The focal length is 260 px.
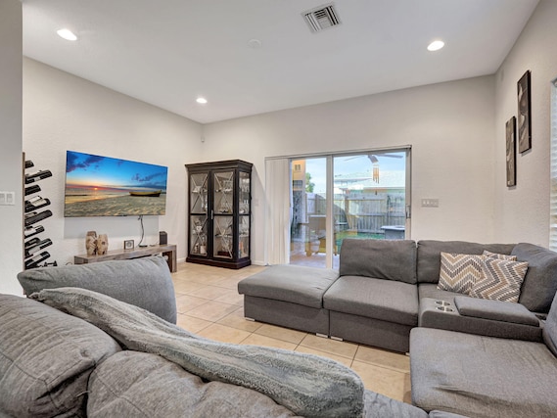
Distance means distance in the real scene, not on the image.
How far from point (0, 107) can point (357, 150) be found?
401 centimetres

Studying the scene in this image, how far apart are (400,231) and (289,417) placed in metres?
3.93

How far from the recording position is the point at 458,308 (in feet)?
5.12

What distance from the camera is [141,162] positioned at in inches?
169

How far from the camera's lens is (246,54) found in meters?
2.94

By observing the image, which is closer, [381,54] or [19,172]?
[19,172]

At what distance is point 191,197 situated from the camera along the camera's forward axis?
5167 mm

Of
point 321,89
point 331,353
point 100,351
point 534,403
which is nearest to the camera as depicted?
point 100,351

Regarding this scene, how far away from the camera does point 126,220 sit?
164 inches

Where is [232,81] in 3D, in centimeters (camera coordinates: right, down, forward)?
(-64, -177, 359)

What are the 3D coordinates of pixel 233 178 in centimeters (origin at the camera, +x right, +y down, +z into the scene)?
(-80, -55, 464)

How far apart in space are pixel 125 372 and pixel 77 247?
388 centimetres

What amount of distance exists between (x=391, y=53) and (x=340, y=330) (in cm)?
299

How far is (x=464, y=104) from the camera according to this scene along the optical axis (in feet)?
11.2

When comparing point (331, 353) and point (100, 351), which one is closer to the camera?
point (100, 351)

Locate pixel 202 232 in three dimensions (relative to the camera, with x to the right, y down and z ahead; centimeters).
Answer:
(-148, 46, 503)

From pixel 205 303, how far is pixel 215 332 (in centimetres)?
73

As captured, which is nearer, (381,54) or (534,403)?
(534,403)

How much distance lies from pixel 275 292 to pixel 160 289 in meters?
1.19

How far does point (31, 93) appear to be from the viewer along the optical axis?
10.3ft

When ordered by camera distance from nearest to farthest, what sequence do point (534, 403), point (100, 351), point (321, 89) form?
point (100, 351) → point (534, 403) → point (321, 89)

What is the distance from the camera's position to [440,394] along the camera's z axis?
0.98 metres

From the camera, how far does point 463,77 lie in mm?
3382
